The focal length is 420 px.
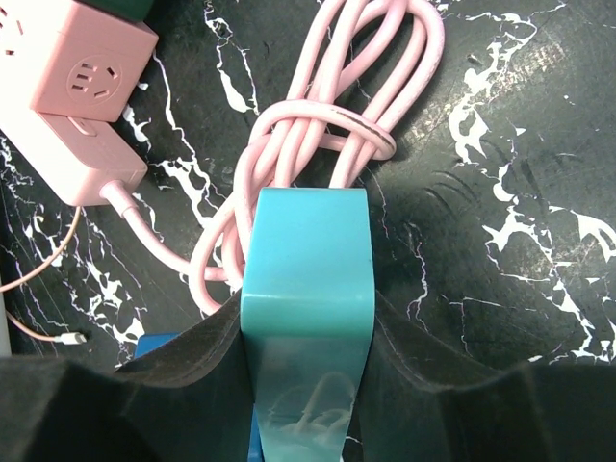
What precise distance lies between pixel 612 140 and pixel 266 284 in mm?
167

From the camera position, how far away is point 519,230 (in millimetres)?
194

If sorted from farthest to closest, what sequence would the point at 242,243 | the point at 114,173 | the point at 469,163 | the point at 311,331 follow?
1. the point at 114,173
2. the point at 469,163
3. the point at 242,243
4. the point at 311,331

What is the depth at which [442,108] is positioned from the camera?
19.7 cm

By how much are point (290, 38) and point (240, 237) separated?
112 mm

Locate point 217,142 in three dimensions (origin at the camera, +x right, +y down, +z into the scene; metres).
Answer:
(-0.052, -0.051, 0.241)

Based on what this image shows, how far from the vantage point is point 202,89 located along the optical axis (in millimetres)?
239

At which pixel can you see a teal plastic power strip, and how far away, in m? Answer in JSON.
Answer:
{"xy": [309, 259], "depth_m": 0.108}

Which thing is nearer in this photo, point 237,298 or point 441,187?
point 237,298

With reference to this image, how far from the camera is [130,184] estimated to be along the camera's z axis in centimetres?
23.4

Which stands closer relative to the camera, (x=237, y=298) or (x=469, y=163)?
(x=237, y=298)

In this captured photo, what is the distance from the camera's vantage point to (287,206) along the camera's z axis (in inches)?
4.78

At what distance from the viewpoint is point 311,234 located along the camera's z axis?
0.374ft

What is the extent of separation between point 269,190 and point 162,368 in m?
0.07

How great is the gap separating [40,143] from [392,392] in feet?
0.72

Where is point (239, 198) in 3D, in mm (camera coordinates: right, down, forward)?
(-29, -14, 176)

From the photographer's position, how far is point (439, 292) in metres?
0.21

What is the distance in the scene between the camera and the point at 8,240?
0.32 meters
